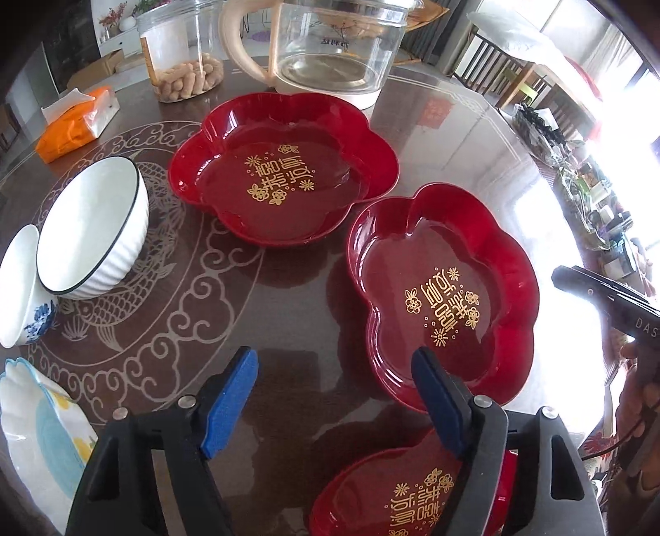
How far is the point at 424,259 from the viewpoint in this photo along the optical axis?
0.198 meters

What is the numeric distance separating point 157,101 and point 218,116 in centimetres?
19.1

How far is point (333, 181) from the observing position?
207 millimetres

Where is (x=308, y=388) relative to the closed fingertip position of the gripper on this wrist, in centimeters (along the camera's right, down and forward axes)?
(-1.6, 3.5, 2.8)

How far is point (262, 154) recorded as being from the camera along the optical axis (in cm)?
20.4

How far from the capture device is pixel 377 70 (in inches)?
8.76

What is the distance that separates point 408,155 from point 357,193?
0.334ft

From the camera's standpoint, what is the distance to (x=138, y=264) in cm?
16.1

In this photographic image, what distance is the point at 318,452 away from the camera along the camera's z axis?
0.145 meters

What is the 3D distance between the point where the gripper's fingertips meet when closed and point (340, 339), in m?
0.043

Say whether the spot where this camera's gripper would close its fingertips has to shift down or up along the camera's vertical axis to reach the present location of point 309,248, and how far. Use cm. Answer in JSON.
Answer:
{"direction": "up", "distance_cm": 6.1}

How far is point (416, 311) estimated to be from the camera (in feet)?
0.598

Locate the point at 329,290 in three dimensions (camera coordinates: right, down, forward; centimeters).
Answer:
(-0.3, 0.5, 18.3)

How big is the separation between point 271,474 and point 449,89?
2.055ft

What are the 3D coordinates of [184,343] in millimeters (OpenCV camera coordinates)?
(-104, 41, 151)

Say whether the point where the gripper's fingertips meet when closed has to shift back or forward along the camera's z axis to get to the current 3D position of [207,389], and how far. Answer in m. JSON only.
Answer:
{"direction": "back", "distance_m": 0.053}

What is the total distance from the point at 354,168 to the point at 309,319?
0.137 metres

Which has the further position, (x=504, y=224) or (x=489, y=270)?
(x=504, y=224)

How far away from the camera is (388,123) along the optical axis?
0.264 m

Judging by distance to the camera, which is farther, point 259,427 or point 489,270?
point 489,270

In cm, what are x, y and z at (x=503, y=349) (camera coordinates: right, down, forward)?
(14.4, 5.6, 17.6)

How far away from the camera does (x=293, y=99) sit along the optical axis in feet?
0.648

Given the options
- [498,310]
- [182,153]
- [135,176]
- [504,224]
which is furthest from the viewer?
[504,224]

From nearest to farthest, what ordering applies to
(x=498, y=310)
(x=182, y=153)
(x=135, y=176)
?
(x=135, y=176) < (x=182, y=153) < (x=498, y=310)

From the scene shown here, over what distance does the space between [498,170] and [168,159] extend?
41.7 cm

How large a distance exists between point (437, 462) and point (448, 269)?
15.7 cm

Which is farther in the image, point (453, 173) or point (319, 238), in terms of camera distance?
point (453, 173)
